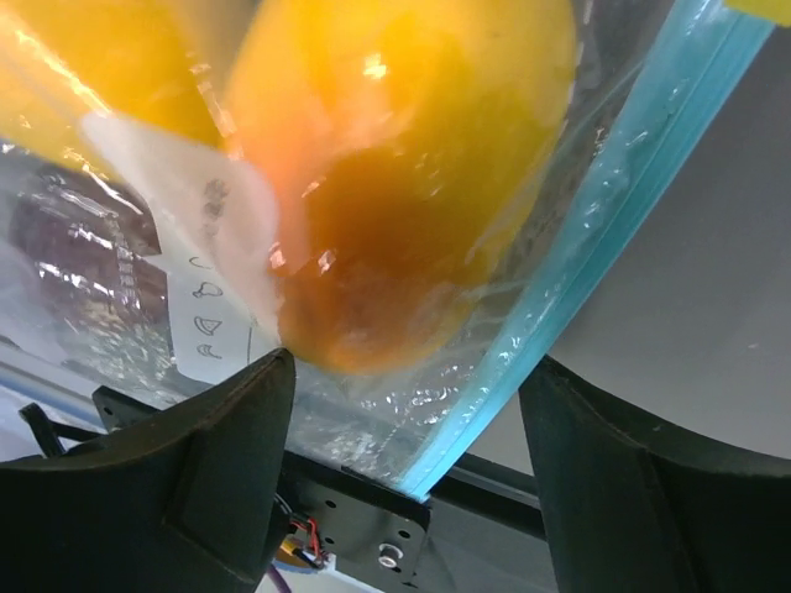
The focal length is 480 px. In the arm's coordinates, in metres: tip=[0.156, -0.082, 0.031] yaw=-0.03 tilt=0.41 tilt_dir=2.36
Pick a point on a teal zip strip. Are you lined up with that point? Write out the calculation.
Teal zip strip: pixel (707, 43)
Spot straight below the gripper: (404, 359)
Offset right in the image ≈ 0.058 m
Offset up in the image ≈ 0.088 m
Image right, in the arm's axes = (cos(yaw), sin(yaw)) = (cos(-0.03), sin(-0.03)) = (1.000, -0.030)
Image up, in the arm's axes = (-sin(yaw), cos(yaw)) = (0.030, 1.000)
Move = offset right × image right + offset up × image up = 0.058 × (1.000, -0.030) + 0.088 × (0.030, 1.000) = (0.061, 0.086) m
Target = tip + move = (0.156, -0.082) + (0.061, 0.086) = (0.217, 0.004) m
Length of the move = √(0.061² + 0.086²) = 0.105 m
Lined up (within 0.02 m)? 0.105 ≥ 0.02, so no
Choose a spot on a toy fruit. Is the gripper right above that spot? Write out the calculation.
Toy fruit: pixel (399, 122)
Spot straight below the gripper: (404, 359)
Offset right in the image ≈ 0.005 m
Offset up in the image ≈ 0.074 m
Image right, in the arm's axes = (cos(yaw), sin(yaw)) = (cos(-0.03), sin(-0.03)) = (1.000, -0.030)
Image up, in the arm's axes = (-sin(yaw), cos(yaw)) = (0.030, 1.000)
Move = offset right × image right + offset up × image up = 0.005 × (1.000, -0.030) + 0.074 × (0.030, 1.000) = (0.007, 0.074) m
Target = tip + move = (0.156, -0.082) + (0.007, 0.074) = (0.163, -0.008) m
Length of the move = √(0.007² + 0.074²) = 0.074 m
Lined up (within 0.02 m)? 0.074 ≥ 0.02, so no
